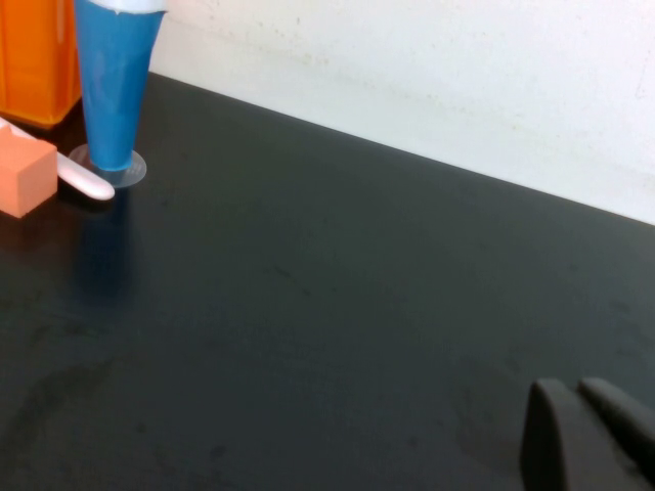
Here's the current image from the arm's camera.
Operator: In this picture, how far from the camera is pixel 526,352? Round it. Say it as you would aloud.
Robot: forty-four centimetres
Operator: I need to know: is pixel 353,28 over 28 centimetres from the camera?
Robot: yes
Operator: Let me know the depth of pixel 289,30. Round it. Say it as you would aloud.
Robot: fifty-five centimetres
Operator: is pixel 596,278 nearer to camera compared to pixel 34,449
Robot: no
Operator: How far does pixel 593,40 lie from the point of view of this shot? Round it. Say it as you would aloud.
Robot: fifty-two centimetres
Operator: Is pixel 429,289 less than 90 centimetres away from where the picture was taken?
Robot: yes
